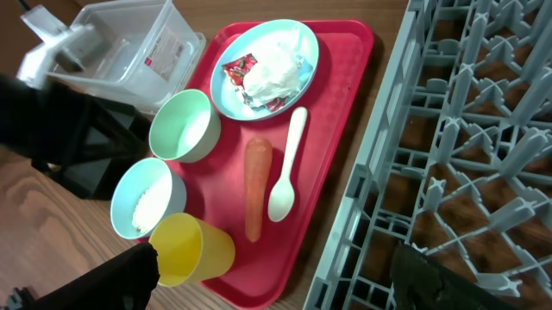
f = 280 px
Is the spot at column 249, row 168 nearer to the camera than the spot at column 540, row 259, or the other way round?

spot at column 540, row 259

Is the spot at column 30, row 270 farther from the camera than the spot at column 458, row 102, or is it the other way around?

spot at column 30, row 270

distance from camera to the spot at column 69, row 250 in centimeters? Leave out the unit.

49.1

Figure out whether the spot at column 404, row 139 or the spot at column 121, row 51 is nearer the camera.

spot at column 404, row 139

